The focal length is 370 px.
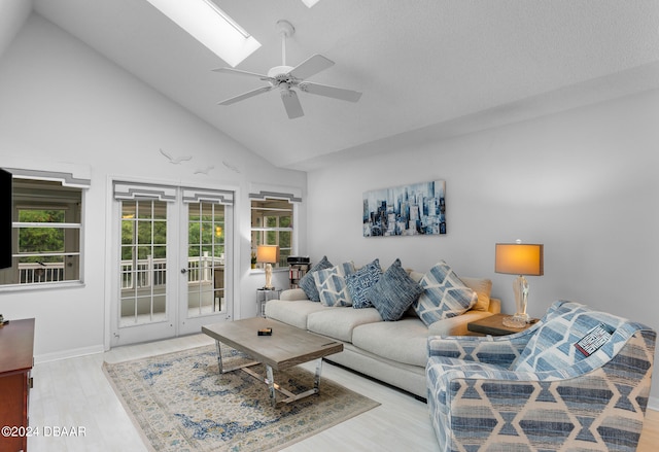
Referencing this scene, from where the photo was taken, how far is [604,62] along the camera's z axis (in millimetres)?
2541

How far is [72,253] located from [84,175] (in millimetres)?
892

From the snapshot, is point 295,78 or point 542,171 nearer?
point 295,78

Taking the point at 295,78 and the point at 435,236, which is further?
the point at 435,236

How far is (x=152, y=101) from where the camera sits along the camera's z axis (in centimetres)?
467

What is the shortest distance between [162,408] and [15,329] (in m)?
1.24

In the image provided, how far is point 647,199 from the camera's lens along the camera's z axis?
9.07 feet

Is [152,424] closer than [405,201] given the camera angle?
Yes

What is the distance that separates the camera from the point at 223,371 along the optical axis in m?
3.48

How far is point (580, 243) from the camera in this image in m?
3.09

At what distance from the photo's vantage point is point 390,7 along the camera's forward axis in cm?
268

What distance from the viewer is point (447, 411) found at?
1812mm

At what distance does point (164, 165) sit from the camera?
4.71m

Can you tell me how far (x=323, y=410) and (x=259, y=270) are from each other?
3079mm

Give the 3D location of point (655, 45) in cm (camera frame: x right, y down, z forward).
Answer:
(205, -113, 234)

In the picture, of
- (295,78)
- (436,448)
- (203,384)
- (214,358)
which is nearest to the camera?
(436,448)

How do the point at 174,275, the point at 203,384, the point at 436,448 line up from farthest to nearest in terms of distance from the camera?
the point at 174,275
the point at 203,384
the point at 436,448

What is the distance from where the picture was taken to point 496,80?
2963 millimetres

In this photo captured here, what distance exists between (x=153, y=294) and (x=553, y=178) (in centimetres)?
461

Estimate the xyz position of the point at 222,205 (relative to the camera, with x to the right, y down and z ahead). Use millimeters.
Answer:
(-1521, -294, 5305)

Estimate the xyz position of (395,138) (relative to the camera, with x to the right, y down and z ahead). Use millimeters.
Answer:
(737, -971, 4125)

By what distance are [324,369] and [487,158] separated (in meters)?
2.65

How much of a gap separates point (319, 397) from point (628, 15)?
3.31 metres
